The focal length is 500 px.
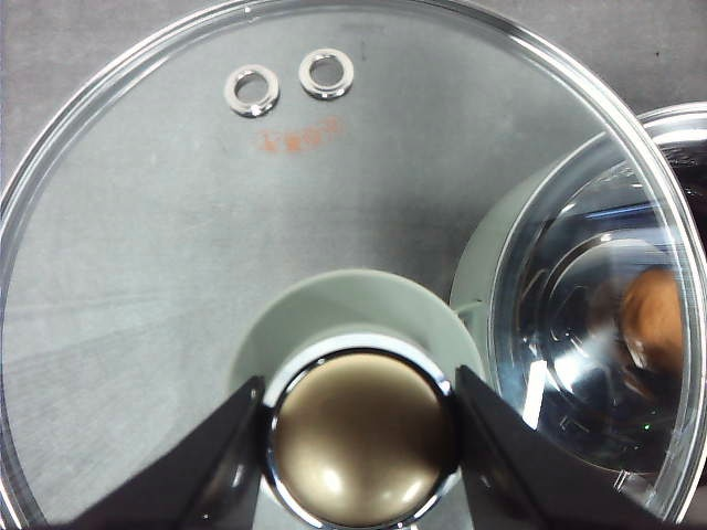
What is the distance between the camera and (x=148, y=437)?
15.49 inches

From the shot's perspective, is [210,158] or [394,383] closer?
[394,383]

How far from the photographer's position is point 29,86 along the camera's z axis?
429 mm

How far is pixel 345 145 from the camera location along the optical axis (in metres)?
0.410

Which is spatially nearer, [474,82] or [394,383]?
[394,383]

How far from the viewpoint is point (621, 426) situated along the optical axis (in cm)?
33.8

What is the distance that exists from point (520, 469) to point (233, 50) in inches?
16.73

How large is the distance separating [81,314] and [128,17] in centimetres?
25.4

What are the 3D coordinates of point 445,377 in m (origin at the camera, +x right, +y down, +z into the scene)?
(0.017, 0.024, 0.107)

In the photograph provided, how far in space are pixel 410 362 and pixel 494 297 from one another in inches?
6.20

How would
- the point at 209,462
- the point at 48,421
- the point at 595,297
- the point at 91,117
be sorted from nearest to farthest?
the point at 209,462
the point at 91,117
the point at 595,297
the point at 48,421

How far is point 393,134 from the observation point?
16.09 inches

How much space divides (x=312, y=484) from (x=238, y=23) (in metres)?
0.127

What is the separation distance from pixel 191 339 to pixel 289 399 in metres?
0.325

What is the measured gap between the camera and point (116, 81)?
14.1 centimetres

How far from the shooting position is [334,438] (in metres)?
0.103

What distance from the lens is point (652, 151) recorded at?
16.1 centimetres

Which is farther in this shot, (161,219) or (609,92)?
(161,219)

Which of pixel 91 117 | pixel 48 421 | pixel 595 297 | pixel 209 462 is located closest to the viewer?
pixel 209 462

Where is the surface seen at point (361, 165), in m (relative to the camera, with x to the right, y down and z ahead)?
(-0.005, -0.081, 0.408)

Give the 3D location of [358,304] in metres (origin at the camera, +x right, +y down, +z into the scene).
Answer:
(-0.002, 0.010, 0.123)

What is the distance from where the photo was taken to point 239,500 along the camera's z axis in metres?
0.098

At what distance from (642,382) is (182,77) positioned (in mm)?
422
